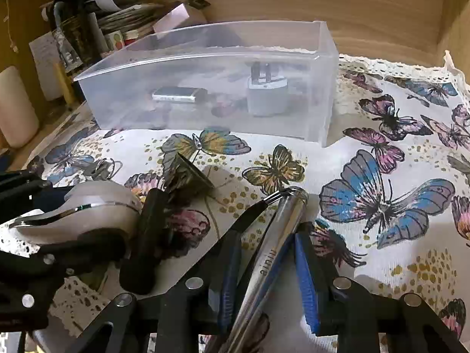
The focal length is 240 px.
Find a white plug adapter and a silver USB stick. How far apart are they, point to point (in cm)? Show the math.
White plug adapter: at (266, 97), depth ~ 16.8 cm
Silver USB stick: at (177, 95), depth ~ 17.8 cm
Difference across the image ~ 7.6 cm
Depth difference = 17.8 - 16.8 = 1.0 cm
Distance = sqrt(difference across the image**2 + depth difference**2) = sqrt(7.6**2 + 1.0**2) = 7.7 cm
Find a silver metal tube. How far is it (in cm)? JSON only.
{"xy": [272, 265], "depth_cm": 10.8}
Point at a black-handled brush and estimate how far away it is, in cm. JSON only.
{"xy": [150, 234], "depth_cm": 11.6}
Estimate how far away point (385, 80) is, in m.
0.28
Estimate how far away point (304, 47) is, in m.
0.28
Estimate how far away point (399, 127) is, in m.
0.20
